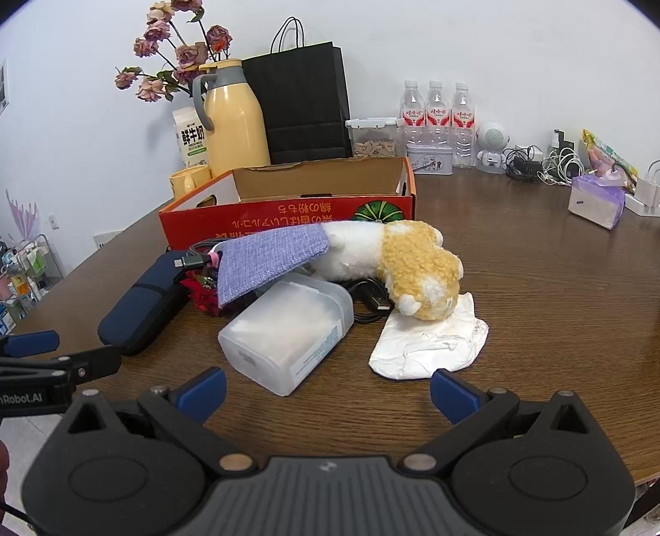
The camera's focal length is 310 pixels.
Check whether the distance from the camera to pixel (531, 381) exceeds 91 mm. yes
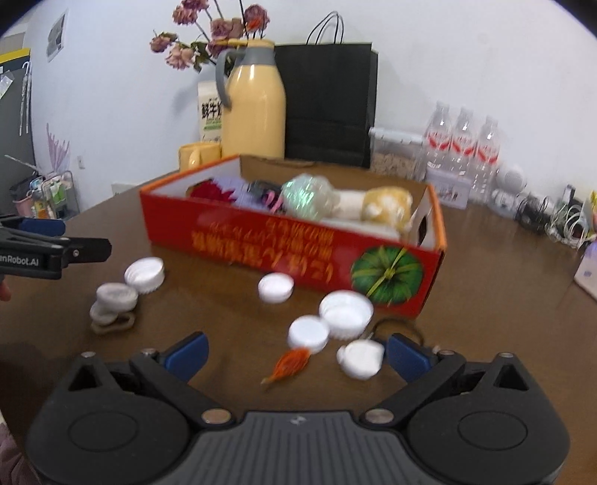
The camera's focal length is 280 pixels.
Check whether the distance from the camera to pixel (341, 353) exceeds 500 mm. no
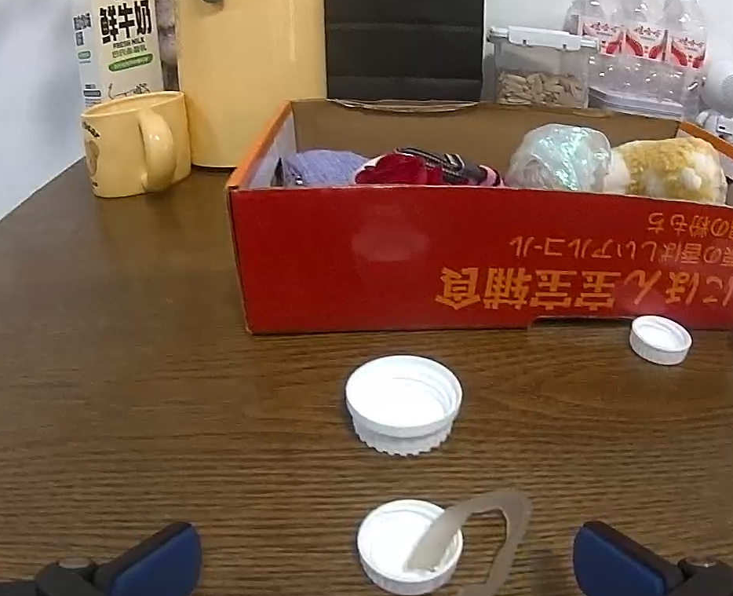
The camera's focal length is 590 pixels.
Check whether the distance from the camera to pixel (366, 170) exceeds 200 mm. yes
